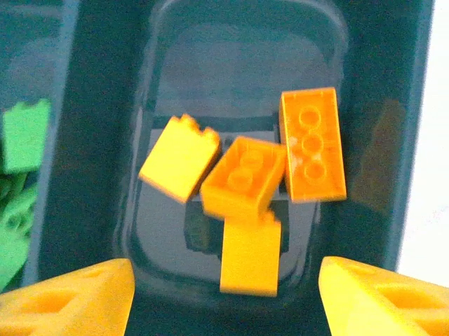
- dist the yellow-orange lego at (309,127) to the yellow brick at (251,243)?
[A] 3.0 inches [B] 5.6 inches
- [A] 3.0 inches
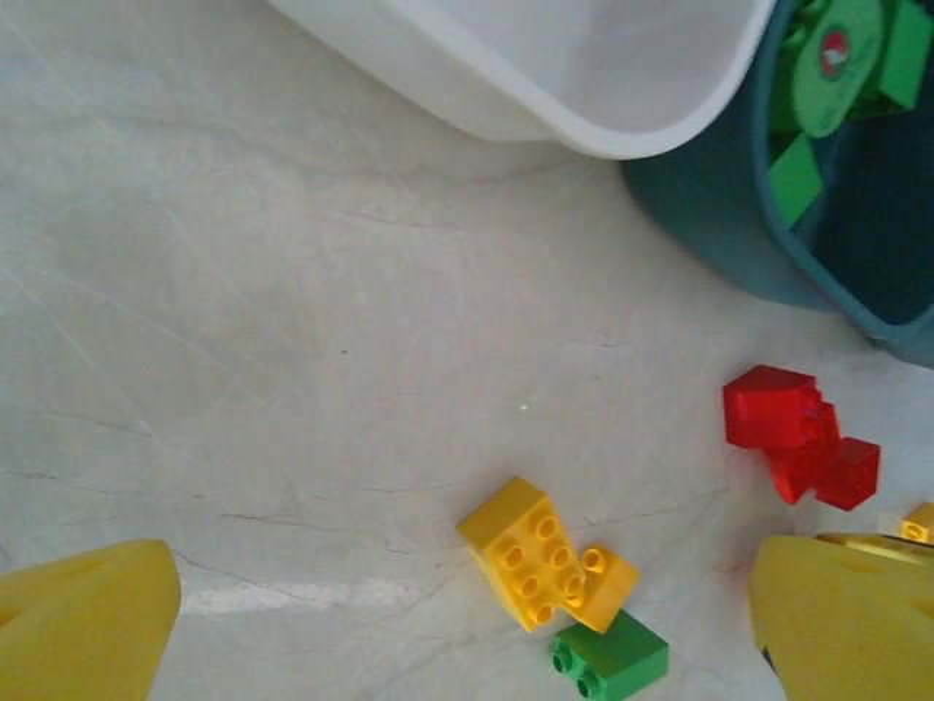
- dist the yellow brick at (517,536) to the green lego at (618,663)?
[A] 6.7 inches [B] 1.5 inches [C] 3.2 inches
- [C] 3.2 inches
